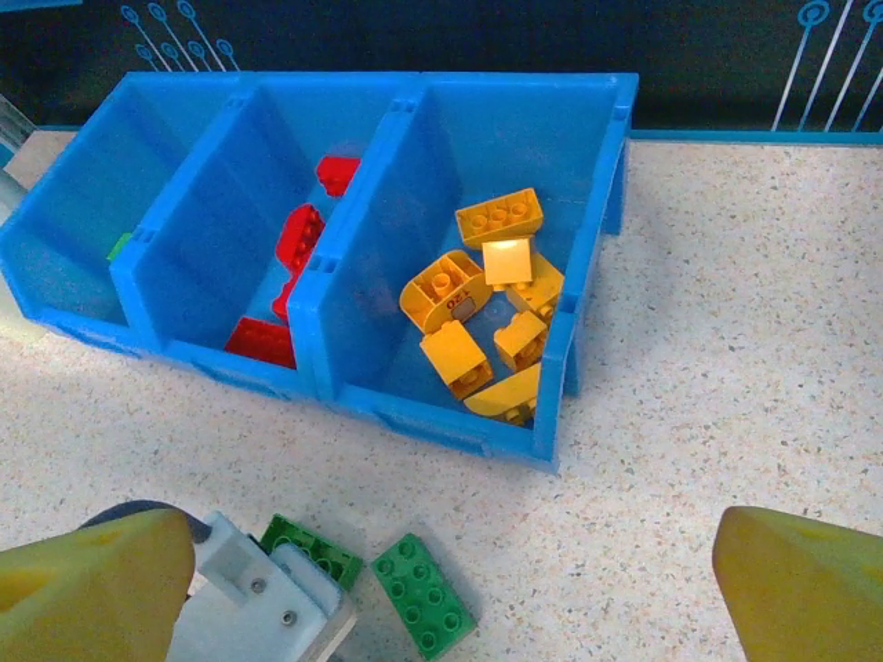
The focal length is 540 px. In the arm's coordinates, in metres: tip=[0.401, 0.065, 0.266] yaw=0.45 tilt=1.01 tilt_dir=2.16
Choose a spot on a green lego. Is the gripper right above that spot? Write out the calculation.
Green lego: pixel (433, 614)
Where the gripper would land: (551, 620)
Error right in the image ~ -0.064 m
Error up in the image ~ 0.003 m
Image right, in the arm's axes = (cos(yaw), sin(yaw)) = (cos(0.45), sin(0.45)) = (0.900, 0.435)
Image up, in the arm's axes = (-sin(yaw), cos(yaw)) = (-0.435, 0.900)
Move = error right * image right + error up * image up = -0.064 * (0.900, 0.435) + 0.003 * (-0.435, 0.900) = (-0.059, -0.025) m
New position = tip + move = (0.401, 0.065) + (-0.059, -0.025) = (0.342, 0.040) m
Length of the move = sqrt((-0.059)**2 + (-0.025)**2) = 0.064 m
Lined up (within 0.02 m)? 0.064 >= 0.02, so no
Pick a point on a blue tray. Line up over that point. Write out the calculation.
Blue tray: pixel (195, 164)
Where the gripper would land: (551, 620)
Error right in the image ~ -0.223 m
Error up in the image ~ 0.300 m
Image right, in the arm's axes = (cos(yaw), sin(yaw)) = (cos(0.45), sin(0.45)) = (0.900, 0.435)
Image up, in the arm's axes = (-sin(yaw), cos(yaw)) = (-0.435, 0.900)
Move = error right * image right + error up * image up = -0.223 * (0.900, 0.435) + 0.300 * (-0.435, 0.900) = (-0.331, 0.173) m
New position = tip + move = (0.401, 0.065) + (-0.331, 0.173) = (0.070, 0.238) m
Length of the move = sqrt((-0.331)**2 + 0.173**2) = 0.373 m
Lined up to begin with (within 0.02 m)? 0.373 >= 0.02, so no
